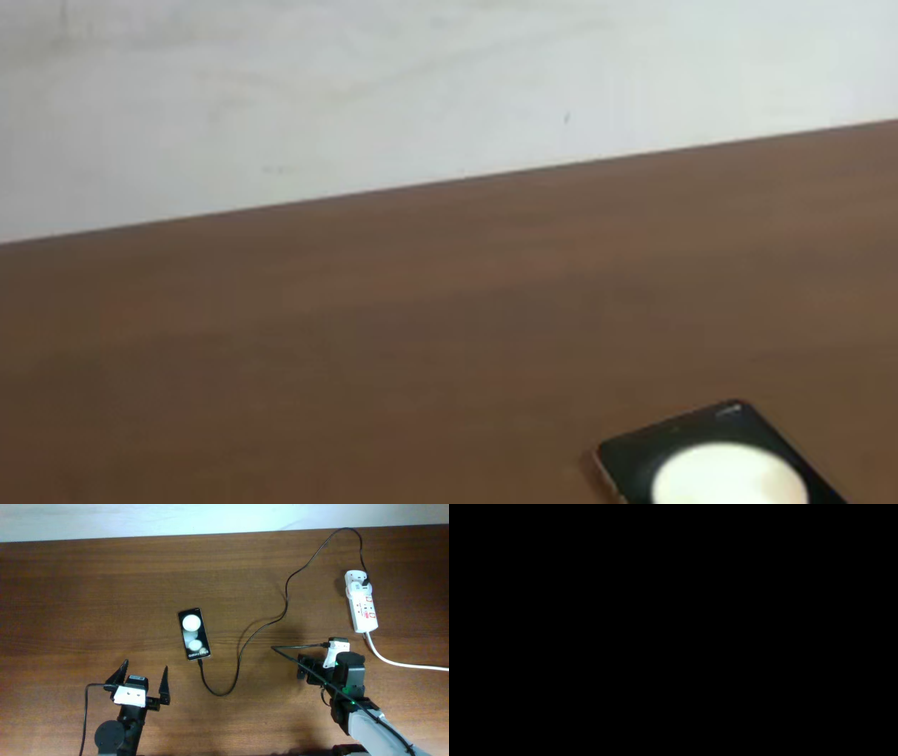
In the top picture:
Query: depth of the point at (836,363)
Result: 398 millimeters
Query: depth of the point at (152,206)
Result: 620 millimeters
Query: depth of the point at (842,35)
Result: 609 millimeters
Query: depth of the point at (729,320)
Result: 440 millimeters
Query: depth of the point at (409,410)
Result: 409 millimeters
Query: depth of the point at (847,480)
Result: 334 millimeters
